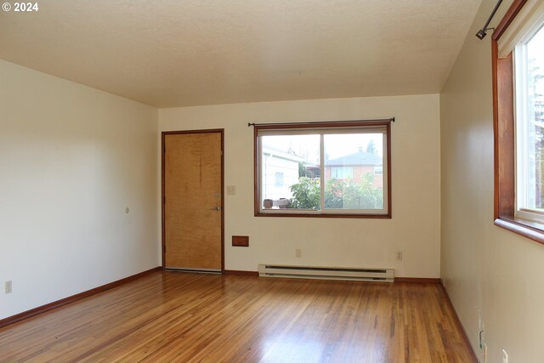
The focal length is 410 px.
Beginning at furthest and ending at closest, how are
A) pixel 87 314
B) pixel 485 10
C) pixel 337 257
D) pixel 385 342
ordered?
pixel 337 257, pixel 87 314, pixel 385 342, pixel 485 10

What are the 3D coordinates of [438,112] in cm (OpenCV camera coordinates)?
(210, -87, 519)

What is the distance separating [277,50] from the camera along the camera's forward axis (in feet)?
11.6

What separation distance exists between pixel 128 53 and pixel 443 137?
3531mm

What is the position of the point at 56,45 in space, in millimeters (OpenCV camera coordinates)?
(-1756, -1108, 3354)

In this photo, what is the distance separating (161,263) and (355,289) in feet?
9.54

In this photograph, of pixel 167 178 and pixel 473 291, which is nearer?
pixel 473 291

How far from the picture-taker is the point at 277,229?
18.5 ft

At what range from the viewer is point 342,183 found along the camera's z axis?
5.50 metres

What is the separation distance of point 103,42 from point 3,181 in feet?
5.18

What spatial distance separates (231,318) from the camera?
12.6 ft

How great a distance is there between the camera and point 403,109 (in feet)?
17.3

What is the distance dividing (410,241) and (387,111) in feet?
5.56

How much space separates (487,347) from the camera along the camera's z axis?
2516 mm

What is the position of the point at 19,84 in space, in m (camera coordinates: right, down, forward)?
(-2.37, -0.91, 3.88)

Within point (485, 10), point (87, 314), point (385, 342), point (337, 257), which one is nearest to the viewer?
point (485, 10)

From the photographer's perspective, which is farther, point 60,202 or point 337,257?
point 337,257

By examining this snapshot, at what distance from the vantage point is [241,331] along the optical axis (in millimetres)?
3469

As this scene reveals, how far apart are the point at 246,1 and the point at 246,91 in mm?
2464

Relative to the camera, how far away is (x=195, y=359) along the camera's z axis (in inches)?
115

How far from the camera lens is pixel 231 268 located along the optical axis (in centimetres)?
581

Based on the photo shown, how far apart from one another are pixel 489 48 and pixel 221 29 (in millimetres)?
1802

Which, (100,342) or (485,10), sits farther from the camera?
(100,342)
